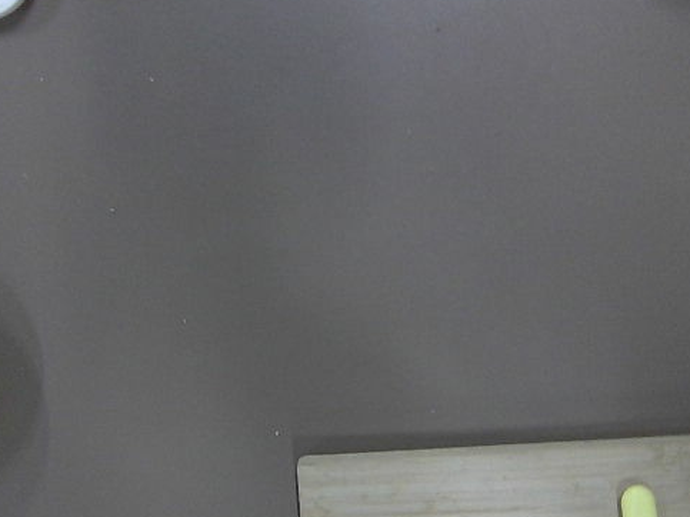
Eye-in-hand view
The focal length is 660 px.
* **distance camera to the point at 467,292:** 0.453 m
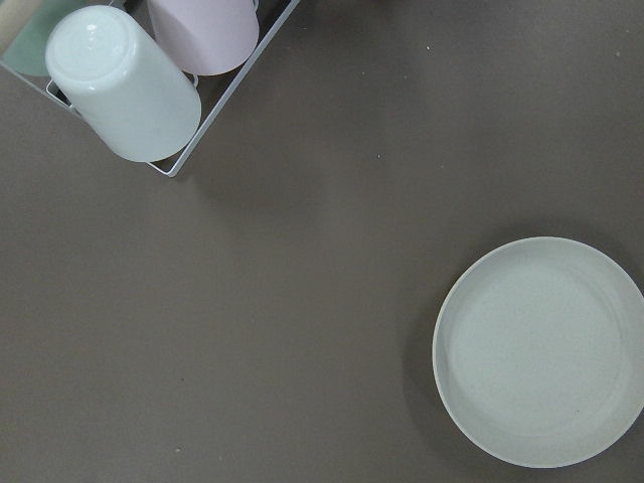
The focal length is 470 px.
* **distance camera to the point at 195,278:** 0.424 m
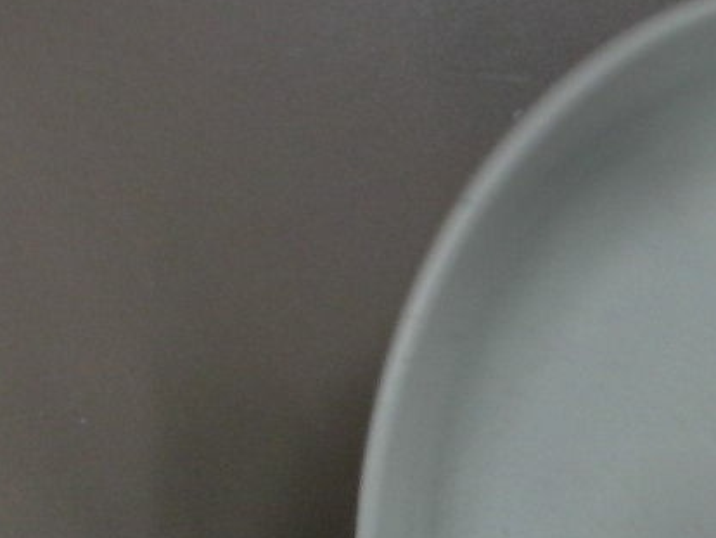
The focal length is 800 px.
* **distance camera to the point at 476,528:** 0.167 m
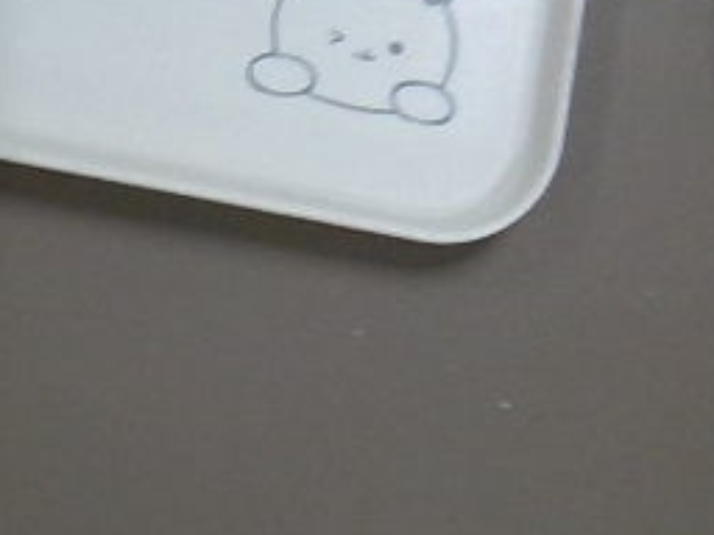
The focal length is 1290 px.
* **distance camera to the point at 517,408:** 0.374 m
